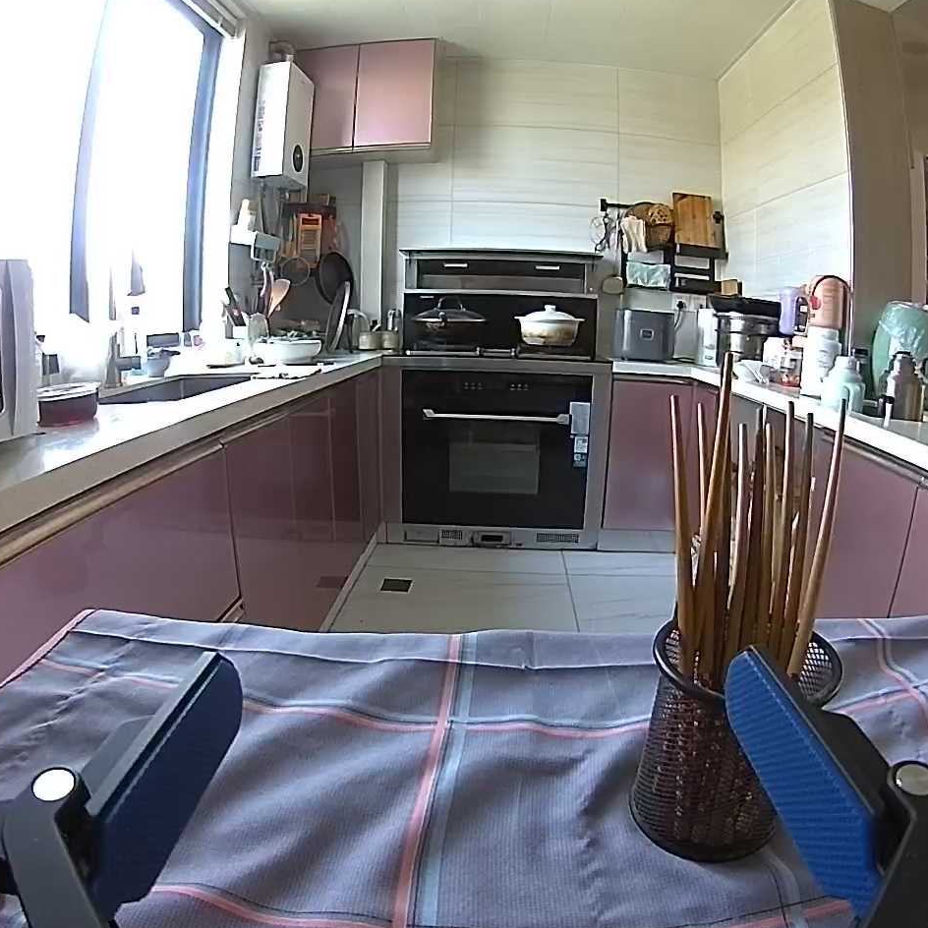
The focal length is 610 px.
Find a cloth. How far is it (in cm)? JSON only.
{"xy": [409, 910], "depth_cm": 20.6}
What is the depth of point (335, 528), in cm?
187.0
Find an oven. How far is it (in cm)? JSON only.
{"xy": [502, 439], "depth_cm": 246.0}
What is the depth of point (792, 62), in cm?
167.4
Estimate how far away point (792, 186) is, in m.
1.886
